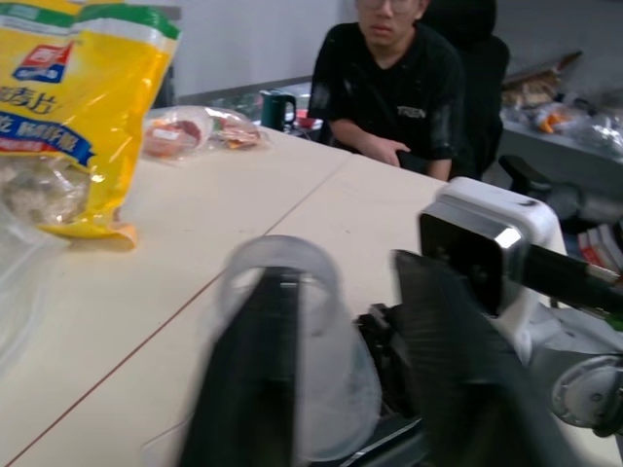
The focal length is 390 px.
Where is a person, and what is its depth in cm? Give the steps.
Pixel: (399, 79)
Endpoints: (317, 55), (463, 98)
Size in the image = √((463 - 317)² + (98 - 55)²) = 152 px
Actual size ≈ 41.8 cm
Depth = focal length · actual size / size in the image = 390 · 41.8 / 152 = 107.2 cm
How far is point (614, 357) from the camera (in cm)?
20.2
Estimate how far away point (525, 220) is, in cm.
13.5
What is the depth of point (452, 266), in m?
0.151
